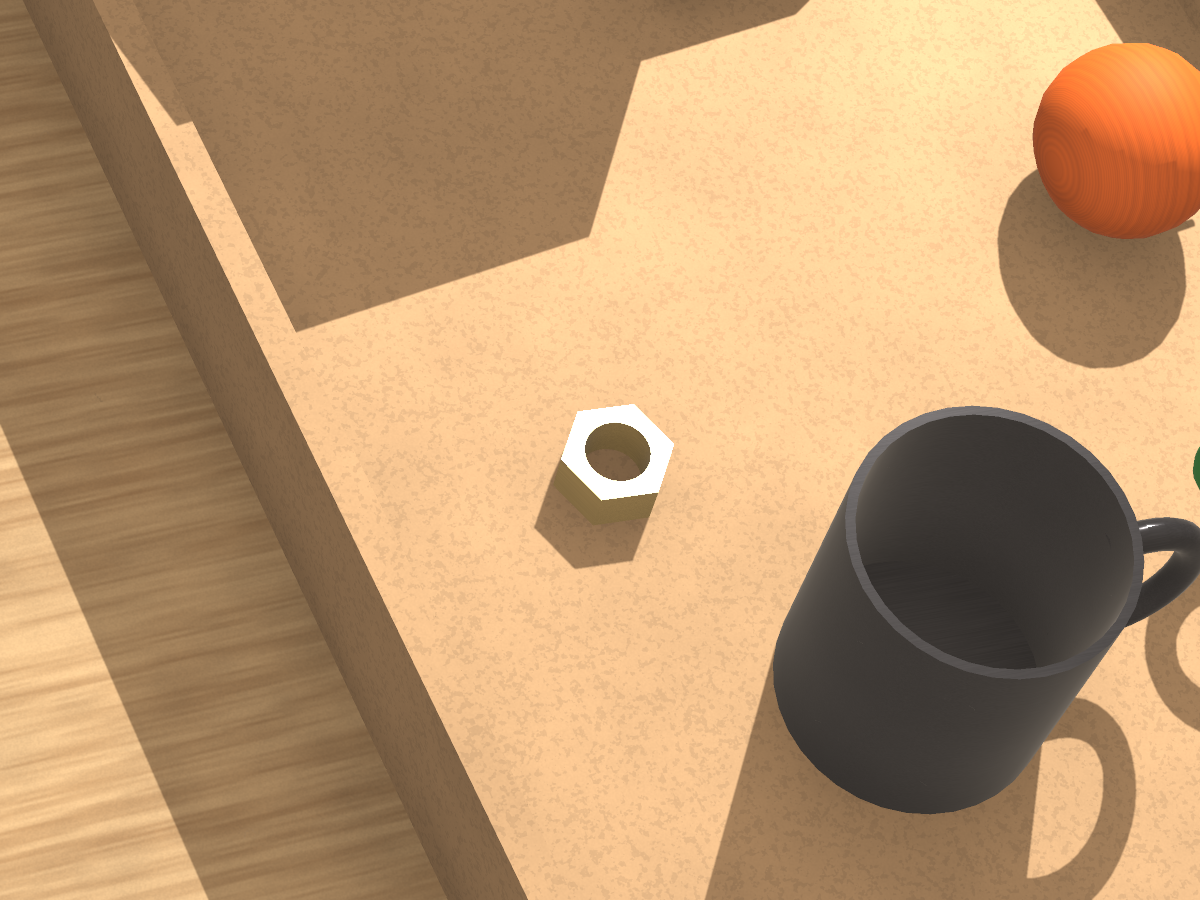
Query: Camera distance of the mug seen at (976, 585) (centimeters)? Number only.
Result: 96.2
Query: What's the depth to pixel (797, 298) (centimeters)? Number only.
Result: 101.0
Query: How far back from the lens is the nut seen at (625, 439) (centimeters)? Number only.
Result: 96.3
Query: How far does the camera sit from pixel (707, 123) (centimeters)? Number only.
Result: 103.9
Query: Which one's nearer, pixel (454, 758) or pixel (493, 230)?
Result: pixel (454, 758)
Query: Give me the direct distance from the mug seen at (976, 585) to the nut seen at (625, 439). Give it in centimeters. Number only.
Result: 12.0
